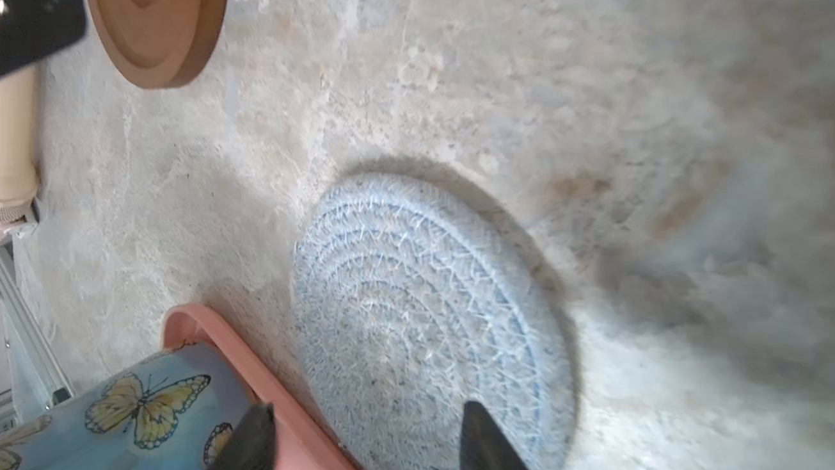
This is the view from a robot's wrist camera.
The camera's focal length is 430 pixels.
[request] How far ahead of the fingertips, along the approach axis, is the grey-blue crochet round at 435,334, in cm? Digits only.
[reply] 3.8
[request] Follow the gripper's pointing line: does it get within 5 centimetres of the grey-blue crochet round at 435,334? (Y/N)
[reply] Y
